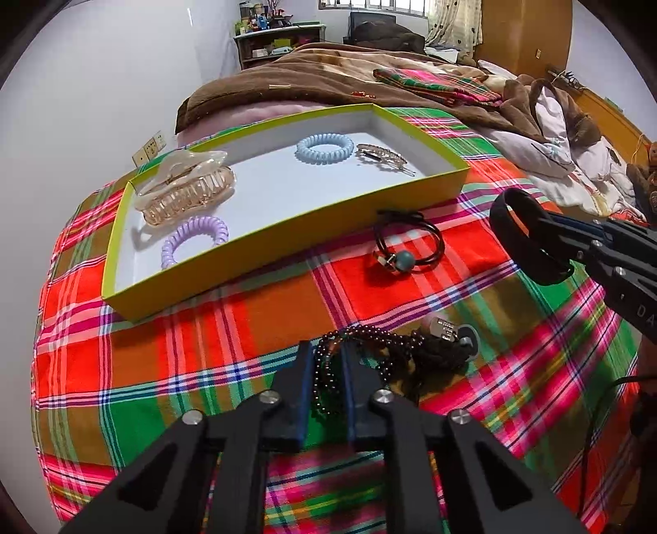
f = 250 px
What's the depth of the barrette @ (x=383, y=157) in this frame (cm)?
21.5 centimeters.
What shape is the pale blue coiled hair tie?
It is shaped like a ring.
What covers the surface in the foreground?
A brightly coloured plaid cloth covers it.
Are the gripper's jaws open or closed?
The gripper's jaws are open, with a gap between them.
